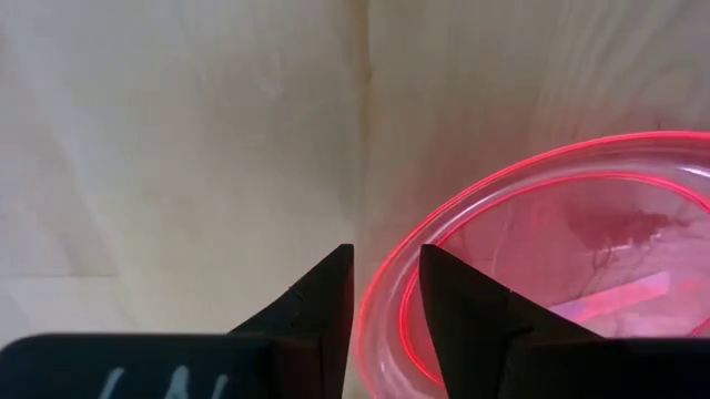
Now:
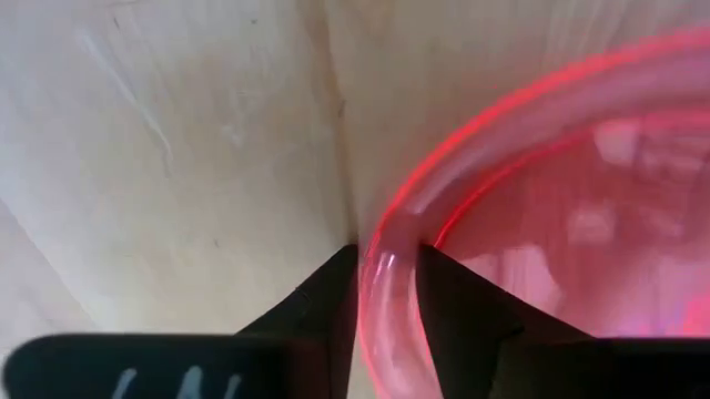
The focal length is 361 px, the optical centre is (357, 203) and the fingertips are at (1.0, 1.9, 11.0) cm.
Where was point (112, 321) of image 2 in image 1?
[136, 274]
